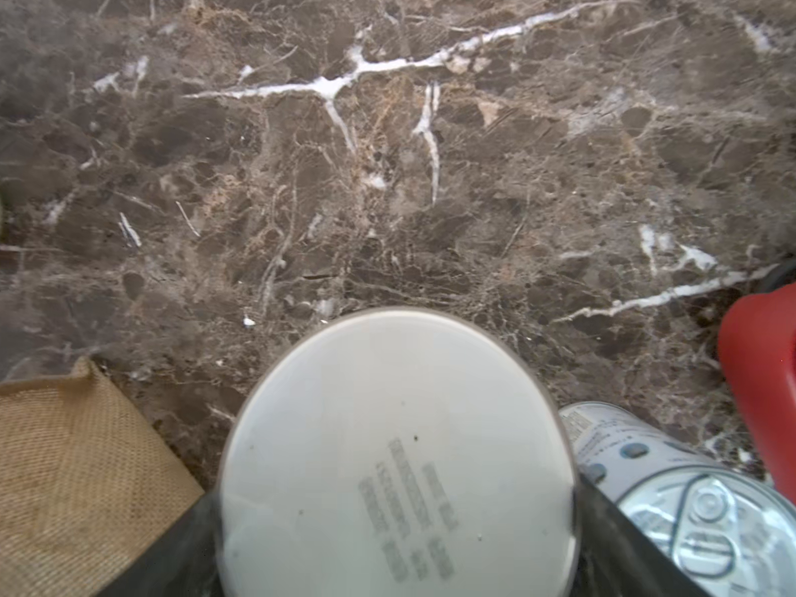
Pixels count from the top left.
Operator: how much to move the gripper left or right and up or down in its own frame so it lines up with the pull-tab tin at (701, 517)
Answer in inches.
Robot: Right by 4.0 inches / down by 1.0 inches
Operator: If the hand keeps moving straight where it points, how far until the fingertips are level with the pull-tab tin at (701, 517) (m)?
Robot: Roughly 0.008 meters
